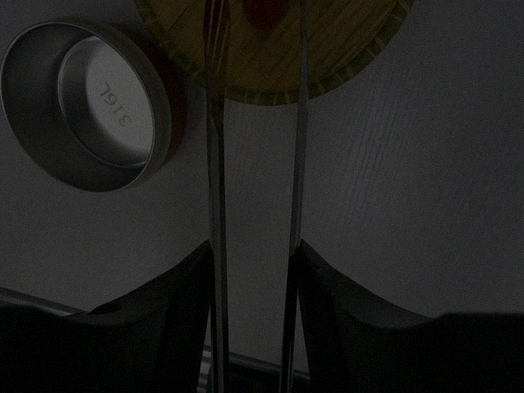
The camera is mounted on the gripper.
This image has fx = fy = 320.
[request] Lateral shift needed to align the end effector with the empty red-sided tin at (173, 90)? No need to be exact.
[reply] 6 centimetres left
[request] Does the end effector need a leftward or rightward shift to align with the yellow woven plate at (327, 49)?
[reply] Right
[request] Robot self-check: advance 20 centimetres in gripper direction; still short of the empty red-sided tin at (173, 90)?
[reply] No
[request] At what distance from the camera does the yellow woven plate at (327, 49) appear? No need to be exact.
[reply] 20 centimetres
